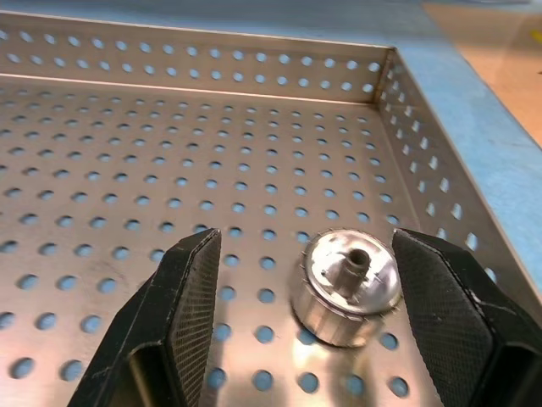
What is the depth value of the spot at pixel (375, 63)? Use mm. Roughly 227 millimeters from the viewpoint.
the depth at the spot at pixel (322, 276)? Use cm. The depth is 11.7 centimeters.
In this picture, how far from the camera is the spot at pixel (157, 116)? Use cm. Approximately 21.4 centimeters.
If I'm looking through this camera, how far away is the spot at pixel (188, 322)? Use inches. Close to 2.7 inches.
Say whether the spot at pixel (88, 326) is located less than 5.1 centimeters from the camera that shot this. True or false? false
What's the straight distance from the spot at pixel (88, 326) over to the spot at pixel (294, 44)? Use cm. They're about 19.9 centimeters apart.
